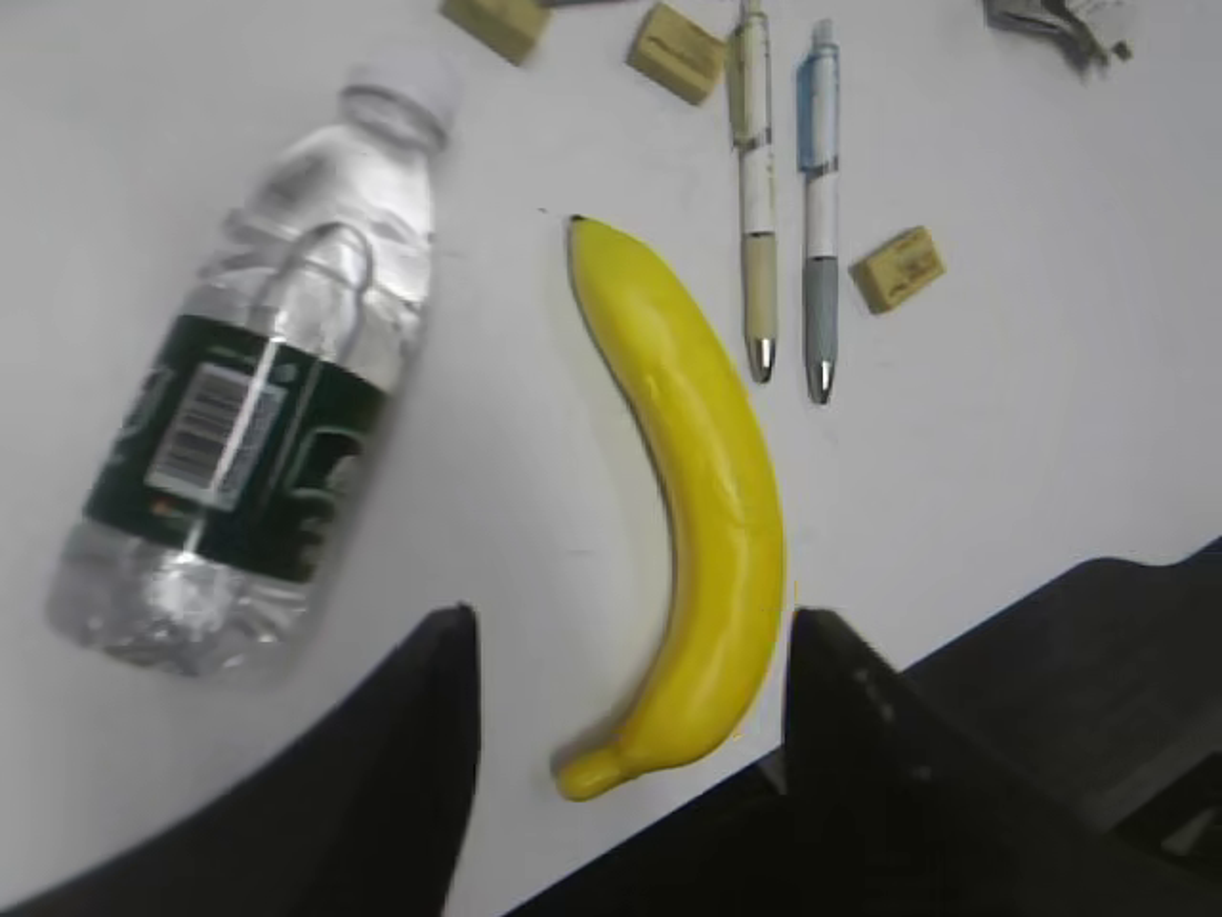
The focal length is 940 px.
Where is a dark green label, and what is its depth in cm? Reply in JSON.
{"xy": [235, 457], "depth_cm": 22.1}
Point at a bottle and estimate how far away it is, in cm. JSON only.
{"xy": [193, 553], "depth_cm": 21.6}
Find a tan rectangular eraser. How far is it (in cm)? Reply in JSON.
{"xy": [673, 52], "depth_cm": 32.2}
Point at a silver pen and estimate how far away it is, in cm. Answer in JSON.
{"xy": [821, 67], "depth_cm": 35.1}
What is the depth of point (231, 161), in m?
0.279
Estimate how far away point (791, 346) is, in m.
0.347
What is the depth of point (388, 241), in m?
0.257
